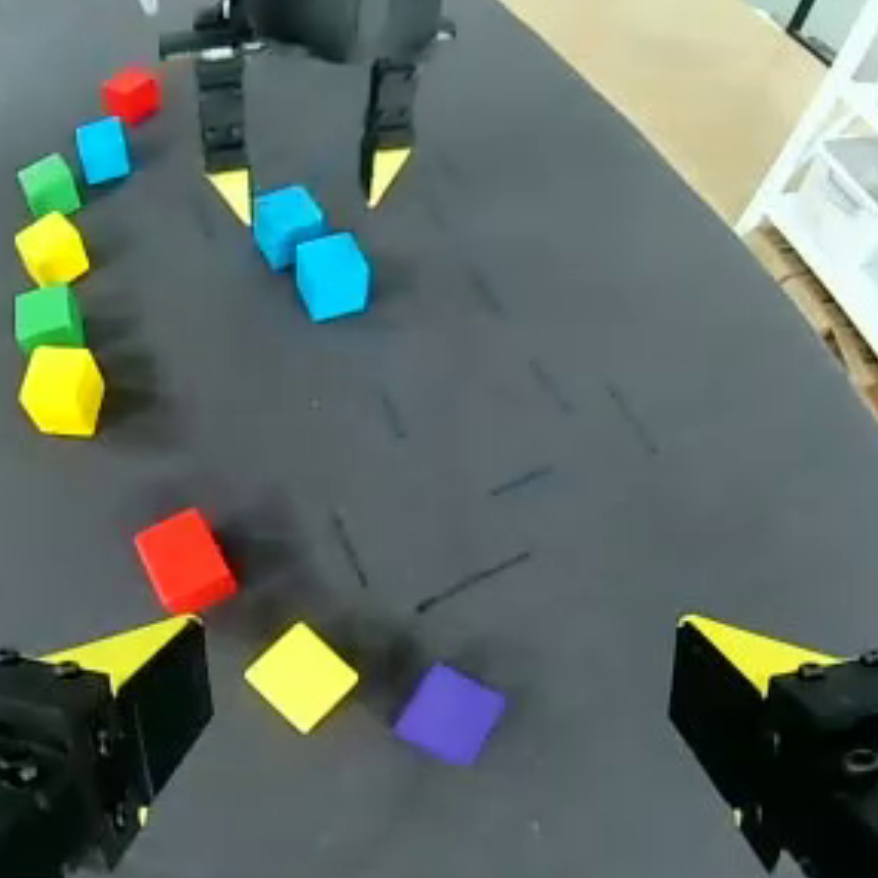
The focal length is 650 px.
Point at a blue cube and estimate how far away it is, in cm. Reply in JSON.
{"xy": [331, 267], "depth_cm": 31.3}
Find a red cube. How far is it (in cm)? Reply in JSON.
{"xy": [182, 558], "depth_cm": 22.6}
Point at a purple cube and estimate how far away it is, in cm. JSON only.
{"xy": [454, 711], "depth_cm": 21.5}
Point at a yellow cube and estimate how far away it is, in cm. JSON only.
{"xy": [298, 674], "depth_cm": 21.2}
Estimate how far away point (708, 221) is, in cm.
43.8
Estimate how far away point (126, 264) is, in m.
0.328
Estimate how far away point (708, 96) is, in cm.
200.2
